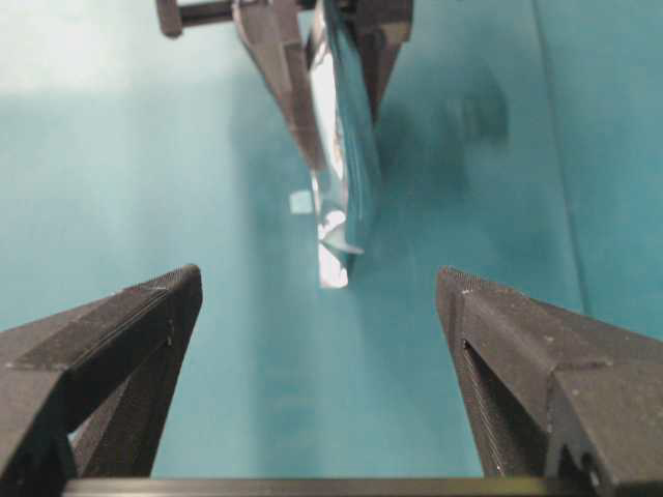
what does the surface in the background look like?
it's a plain, smooth teal surface with some soft shadows and reflections on it.

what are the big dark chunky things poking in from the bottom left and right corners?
the gripper's fingers

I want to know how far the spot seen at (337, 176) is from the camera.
approximately 276 millimetres

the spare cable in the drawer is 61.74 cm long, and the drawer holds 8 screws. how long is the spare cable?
the spare cable is 61.74 cm long.

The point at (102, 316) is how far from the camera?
approximately 114 millimetres

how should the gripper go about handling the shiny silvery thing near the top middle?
close on it slowly and gently, and watch out for the dark parts right beside it.

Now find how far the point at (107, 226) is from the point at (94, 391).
approximately 303 millimetres

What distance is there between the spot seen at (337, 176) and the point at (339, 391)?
approximately 146 millimetres

